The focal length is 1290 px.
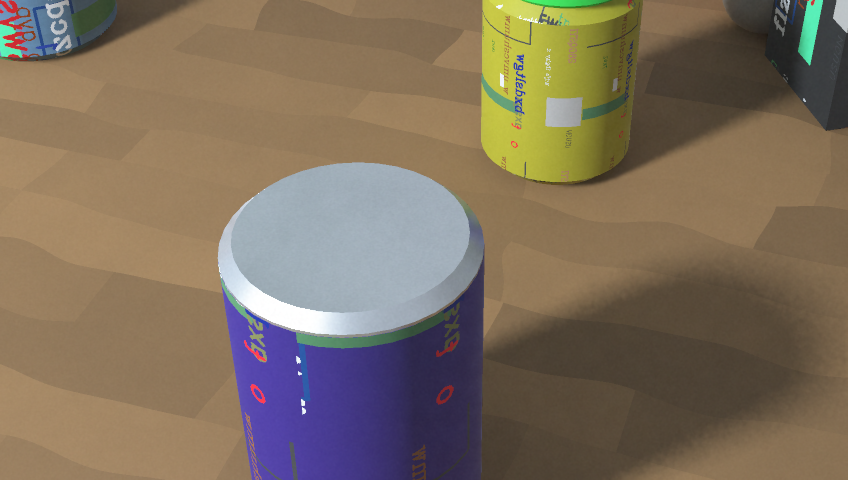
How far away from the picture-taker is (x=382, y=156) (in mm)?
572

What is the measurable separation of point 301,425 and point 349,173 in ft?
0.25

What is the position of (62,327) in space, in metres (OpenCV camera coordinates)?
(-0.138, 0.033, 0.489)

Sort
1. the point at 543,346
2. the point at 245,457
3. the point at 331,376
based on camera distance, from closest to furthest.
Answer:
the point at 331,376, the point at 245,457, the point at 543,346

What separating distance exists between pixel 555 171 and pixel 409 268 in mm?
211

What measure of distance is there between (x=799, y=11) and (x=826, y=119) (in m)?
0.05

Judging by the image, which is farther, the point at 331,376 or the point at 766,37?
the point at 766,37

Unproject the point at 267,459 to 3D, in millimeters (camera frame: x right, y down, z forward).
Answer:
(-46, 64, 376)

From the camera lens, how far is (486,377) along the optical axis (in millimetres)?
465

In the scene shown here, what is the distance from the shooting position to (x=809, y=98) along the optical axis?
59.1 centimetres

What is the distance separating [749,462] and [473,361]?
12.3 centimetres

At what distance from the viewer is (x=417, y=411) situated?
13.91 inches

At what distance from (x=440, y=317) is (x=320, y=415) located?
44mm

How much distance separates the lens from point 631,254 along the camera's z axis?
1.695ft

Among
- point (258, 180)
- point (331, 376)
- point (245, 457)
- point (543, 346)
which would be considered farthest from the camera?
point (258, 180)

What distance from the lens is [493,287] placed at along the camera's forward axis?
1.649ft

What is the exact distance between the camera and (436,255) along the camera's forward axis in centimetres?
34.7

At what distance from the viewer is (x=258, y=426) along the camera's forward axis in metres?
0.37

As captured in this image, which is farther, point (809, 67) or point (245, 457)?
point (809, 67)

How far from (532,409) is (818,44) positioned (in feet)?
0.78

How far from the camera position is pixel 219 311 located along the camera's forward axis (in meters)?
0.49

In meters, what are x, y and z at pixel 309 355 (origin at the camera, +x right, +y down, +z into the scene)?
(-0.030, 0.030, 0.336)
